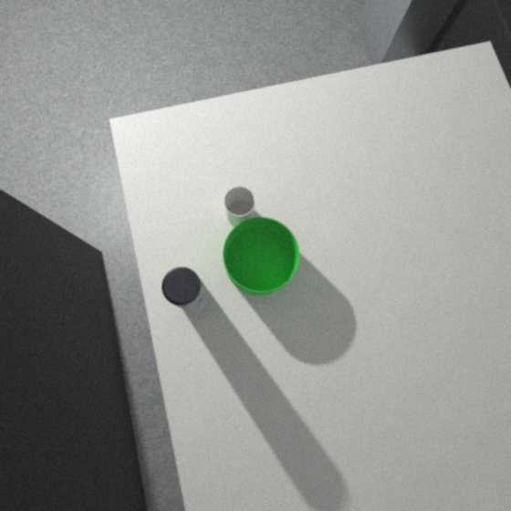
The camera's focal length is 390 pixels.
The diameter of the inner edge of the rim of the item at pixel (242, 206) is 49mm.
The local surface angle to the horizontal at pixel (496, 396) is 0 deg.
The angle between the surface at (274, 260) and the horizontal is 0 deg.
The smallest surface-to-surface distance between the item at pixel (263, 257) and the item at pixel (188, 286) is 40mm.
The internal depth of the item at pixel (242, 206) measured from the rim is 64mm.
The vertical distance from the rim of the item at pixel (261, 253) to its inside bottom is 56mm.
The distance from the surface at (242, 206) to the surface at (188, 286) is 217mm.
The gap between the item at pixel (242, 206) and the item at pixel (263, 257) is 5mm.
